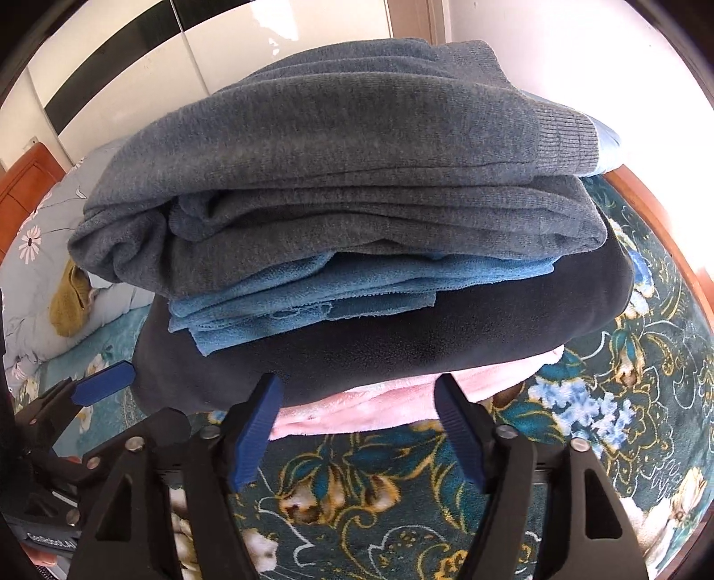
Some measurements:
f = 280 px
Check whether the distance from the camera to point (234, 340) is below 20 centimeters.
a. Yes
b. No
a
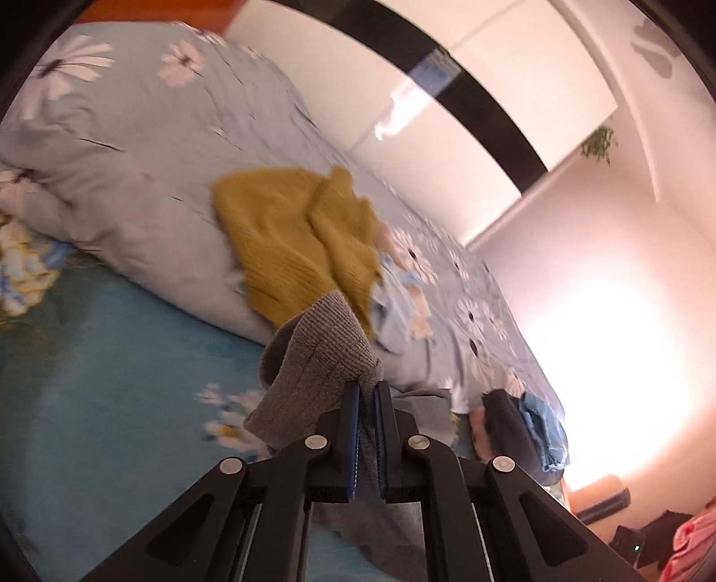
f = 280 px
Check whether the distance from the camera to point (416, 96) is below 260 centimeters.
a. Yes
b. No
a
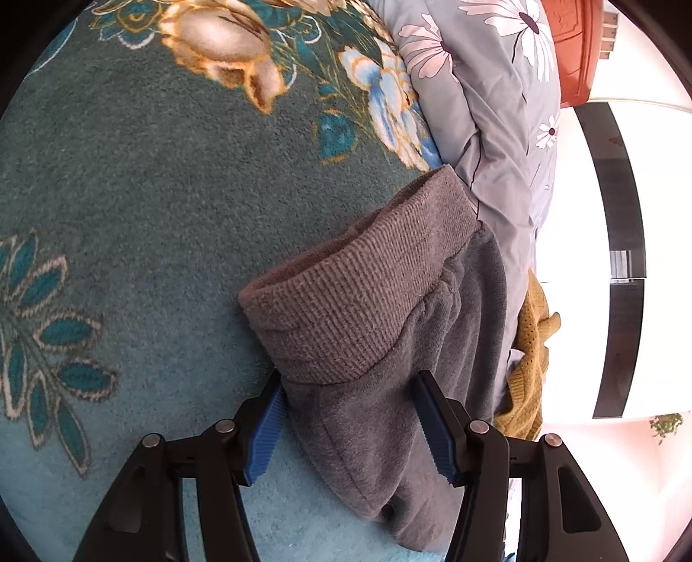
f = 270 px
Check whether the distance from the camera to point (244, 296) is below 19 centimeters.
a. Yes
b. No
a
